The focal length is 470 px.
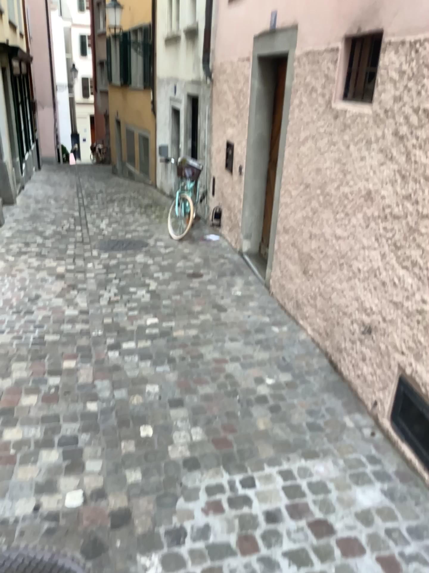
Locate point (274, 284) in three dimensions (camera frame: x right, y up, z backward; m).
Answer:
(0.56, -0.04, -4.33)

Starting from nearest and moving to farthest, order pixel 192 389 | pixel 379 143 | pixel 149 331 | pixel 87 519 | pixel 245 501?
pixel 87 519
pixel 245 501
pixel 379 143
pixel 192 389
pixel 149 331

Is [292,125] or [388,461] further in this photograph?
[292,125]

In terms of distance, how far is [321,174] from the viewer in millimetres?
3207

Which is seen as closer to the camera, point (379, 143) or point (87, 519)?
point (87, 519)

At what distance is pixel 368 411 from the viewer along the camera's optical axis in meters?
2.52

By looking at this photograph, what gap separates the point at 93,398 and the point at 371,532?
1.63 m

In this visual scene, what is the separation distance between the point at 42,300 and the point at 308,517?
3.15m

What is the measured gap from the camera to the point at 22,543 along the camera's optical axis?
184 cm

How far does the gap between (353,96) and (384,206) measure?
0.99 metres

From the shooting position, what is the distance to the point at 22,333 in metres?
3.59

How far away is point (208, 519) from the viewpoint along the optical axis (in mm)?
1947

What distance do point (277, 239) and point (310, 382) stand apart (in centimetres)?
163

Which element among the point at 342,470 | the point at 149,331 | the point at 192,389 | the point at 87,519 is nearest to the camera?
the point at 87,519

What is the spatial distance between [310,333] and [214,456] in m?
1.38

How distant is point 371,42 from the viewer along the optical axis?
2824mm

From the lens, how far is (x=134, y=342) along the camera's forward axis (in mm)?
3518

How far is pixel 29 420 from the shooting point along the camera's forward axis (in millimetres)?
2506

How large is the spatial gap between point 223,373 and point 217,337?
564 millimetres

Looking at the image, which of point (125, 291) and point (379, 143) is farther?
point (125, 291)

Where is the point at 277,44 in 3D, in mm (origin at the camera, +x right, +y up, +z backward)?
(574, 2126, -4254)

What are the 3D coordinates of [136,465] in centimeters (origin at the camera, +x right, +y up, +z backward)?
(-37, -88, -224)

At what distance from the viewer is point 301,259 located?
11.8 ft
